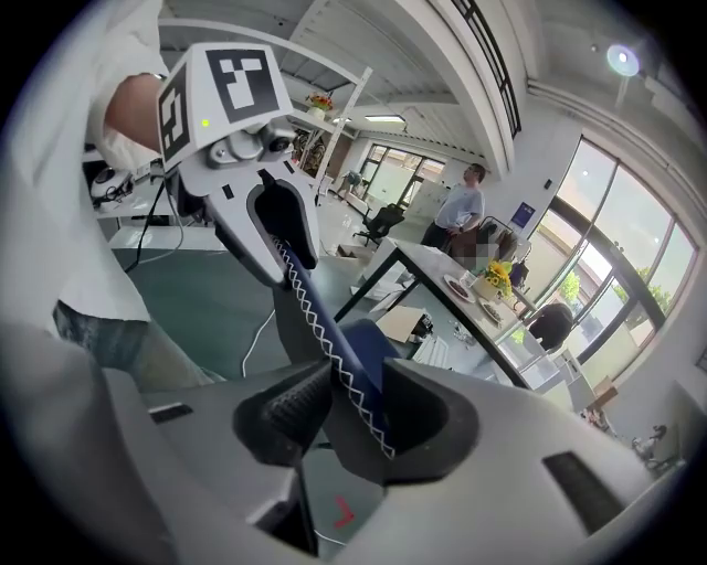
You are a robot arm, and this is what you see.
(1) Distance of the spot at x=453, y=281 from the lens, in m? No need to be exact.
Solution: The camera is 0.62 m from the spot at x=453, y=281.
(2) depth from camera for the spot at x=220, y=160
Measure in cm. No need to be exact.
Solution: I'd estimate 8 cm.
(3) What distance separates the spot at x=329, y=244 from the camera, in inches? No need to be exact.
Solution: Maybe 113 in.
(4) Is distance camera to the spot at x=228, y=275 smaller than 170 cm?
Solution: yes
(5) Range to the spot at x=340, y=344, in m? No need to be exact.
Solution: Approximately 0.11 m.
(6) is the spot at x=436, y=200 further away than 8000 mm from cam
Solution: no
